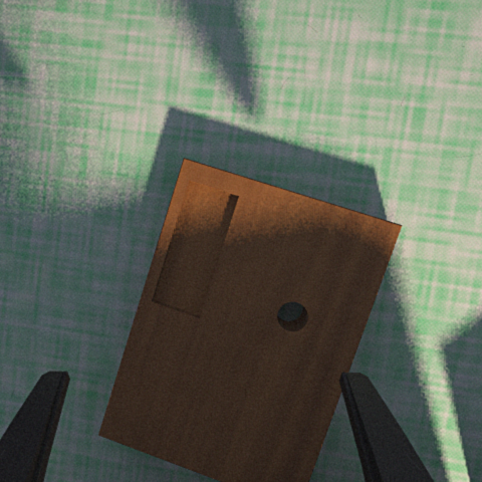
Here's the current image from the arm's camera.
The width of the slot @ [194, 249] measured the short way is 21 mm.
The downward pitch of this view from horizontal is 86 degrees.
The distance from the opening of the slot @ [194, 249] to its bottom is 4 mm.
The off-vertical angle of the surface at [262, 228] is 90 degrees.
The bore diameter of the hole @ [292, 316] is 12 mm.
